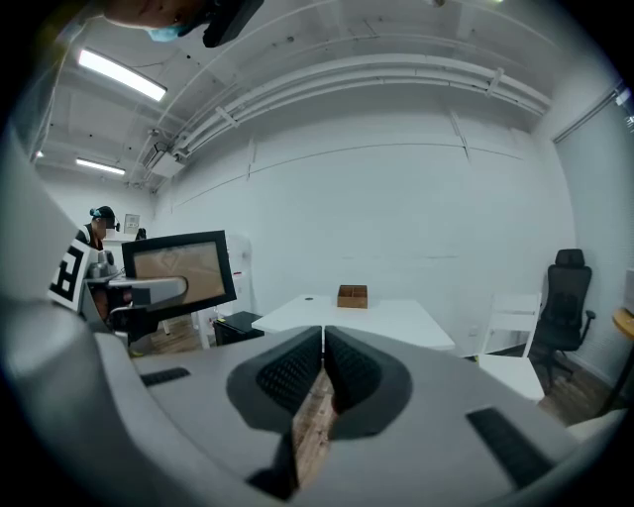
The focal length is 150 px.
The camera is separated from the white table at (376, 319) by 0.7 meters.
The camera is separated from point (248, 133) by 1.9 meters.
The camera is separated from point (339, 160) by 1.4 meters.
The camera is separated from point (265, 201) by 1.7 meters.
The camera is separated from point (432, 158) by 1.1 meters.
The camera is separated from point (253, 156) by 1.8 meters.
